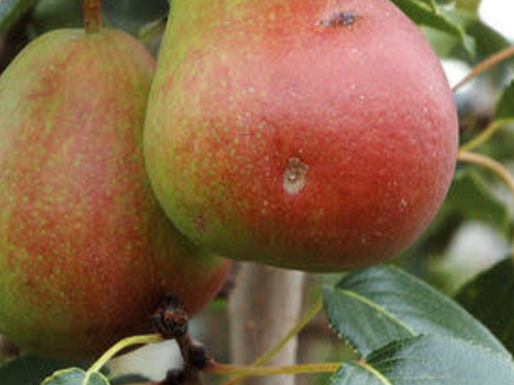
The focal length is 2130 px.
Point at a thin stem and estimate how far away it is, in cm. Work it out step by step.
Pixel: (274, 369)
Endpoints: (207, 370), (344, 363)
Apparent size = √((344 - 207)² + (370 - 363)²) = 137 px
Actual size ≈ 3.4 cm
Distance = focal length · actual size / apparent size = 2130 · 3.4 / 137 = 52.9 cm
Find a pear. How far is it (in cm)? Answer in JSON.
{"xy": [295, 108], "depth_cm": 47.1}
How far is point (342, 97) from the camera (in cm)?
47.3
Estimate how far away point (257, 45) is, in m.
0.481
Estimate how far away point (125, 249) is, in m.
0.499
